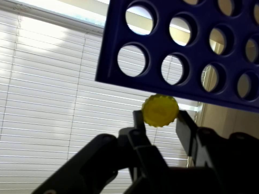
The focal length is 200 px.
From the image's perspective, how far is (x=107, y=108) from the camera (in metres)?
0.700

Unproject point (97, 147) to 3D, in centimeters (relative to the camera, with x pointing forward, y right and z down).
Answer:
(10.8, -1.8, 2.8)

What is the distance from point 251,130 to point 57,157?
33.86 inches

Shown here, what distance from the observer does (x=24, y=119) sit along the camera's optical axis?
606mm

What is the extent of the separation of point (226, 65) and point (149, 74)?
0.068m

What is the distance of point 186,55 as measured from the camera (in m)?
0.159

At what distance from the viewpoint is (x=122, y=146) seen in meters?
0.120

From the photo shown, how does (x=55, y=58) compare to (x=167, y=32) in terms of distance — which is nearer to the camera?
(x=167, y=32)

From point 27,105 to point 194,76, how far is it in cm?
58.0

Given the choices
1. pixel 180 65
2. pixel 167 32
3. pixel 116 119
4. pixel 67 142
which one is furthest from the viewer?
pixel 180 65

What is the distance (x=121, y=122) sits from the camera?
0.724 metres

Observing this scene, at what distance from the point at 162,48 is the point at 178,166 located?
77.1 centimetres

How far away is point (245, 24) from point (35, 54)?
0.585m

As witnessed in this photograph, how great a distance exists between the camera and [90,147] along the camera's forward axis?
10.9 centimetres

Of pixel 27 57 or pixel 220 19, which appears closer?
pixel 220 19

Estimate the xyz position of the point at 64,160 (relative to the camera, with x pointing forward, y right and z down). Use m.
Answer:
(0.660, -0.220, 0.213)

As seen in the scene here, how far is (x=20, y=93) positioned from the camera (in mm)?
597

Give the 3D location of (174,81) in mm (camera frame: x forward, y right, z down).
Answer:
(775, 177, -61)

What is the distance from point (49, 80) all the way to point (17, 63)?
0.327 feet

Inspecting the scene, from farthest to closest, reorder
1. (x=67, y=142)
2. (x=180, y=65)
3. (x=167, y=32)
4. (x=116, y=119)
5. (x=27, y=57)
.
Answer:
(x=180, y=65) > (x=116, y=119) > (x=67, y=142) > (x=27, y=57) > (x=167, y=32)

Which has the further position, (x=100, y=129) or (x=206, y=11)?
(x=100, y=129)

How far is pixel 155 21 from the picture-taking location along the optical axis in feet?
0.514

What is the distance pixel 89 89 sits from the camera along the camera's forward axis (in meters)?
0.671
